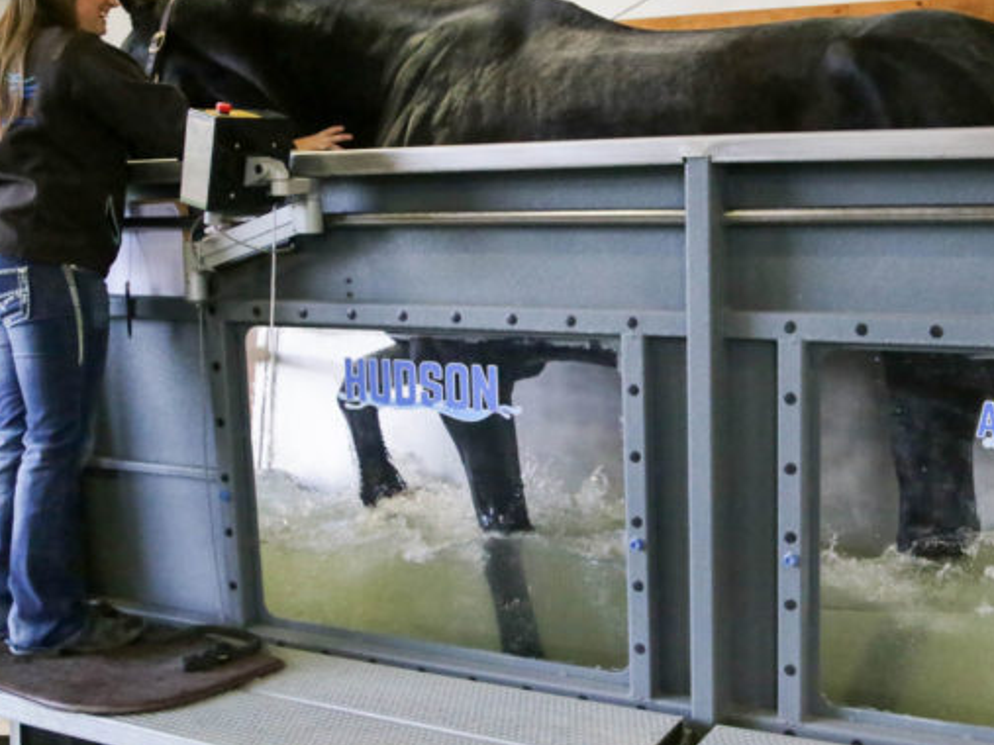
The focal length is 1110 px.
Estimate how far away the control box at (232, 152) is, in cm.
209.4
